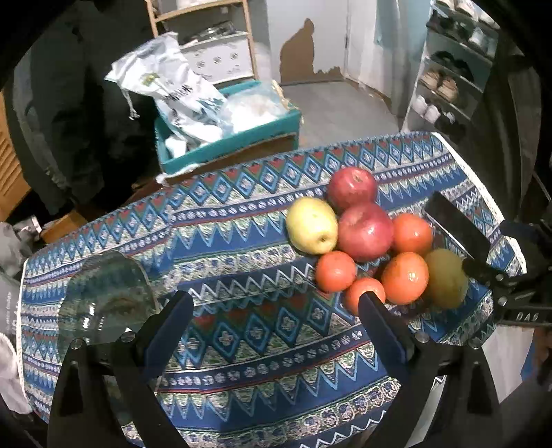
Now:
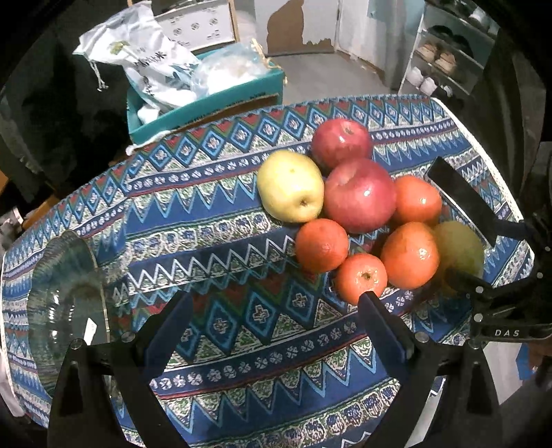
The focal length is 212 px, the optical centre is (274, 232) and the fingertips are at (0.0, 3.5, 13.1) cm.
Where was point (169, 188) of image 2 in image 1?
[210, 221]
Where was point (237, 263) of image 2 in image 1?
[269, 285]
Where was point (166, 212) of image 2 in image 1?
[209, 242]
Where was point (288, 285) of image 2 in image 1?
[309, 302]
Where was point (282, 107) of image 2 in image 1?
[302, 152]
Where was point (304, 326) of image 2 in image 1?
[321, 334]
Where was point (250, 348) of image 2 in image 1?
[279, 350]
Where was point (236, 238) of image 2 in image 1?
[268, 265]
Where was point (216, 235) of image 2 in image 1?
[252, 262]
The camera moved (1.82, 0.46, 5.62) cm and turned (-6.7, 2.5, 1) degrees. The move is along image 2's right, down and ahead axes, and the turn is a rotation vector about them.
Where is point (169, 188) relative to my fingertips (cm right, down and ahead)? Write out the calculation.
In image 1: (210, 221)
Lens distortion: too large to triangulate
Estimated depth ≈ 21.3 cm
Right of the camera ≈ -11.7 cm
Down from the camera ≈ -4.9 cm
From the fingertips = (right, down, depth) - fingertips = (-11.7, -4.9, 21.3) - (0.0, 3.5, 13.1) = (-11.7, -8.4, 8.2) cm
Between the fingers? no
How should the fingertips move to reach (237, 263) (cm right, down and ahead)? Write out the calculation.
In image 1: (269, 285)
Lens distortion: small
With the camera's turn undone = (269, 285) rotated by (6.7, -2.5, -1) degrees = (261, 260)
Parallax in x = 261 - 237 = 24 px
Pixels from centre = 261 - 274 = -13 px
Depth = (focal length × move right - pixels from centre × move ahead) / parallax = (212 × 1.82 - (-13) × 5.62) / 24 = (385.84 - (-73.06)) / 24 = 458.9 / 24 = 19.1 cm
Right of the camera = (x - centre x) × depth / focal length = (237 - 274) × 19.1 / 212 = -3.3 cm
Down from the camera = (y - centre y) × depth / focal length = (263 - 232) × 19.1 / 212 = 2.8 cm
From the fingertips = (right, down, depth) - fingertips = (-3.3, 2.8, 19.1) - (0.0, 3.5, 13.1) = (-3.3, -0.7, 6.0) cm
Between the fingers? no
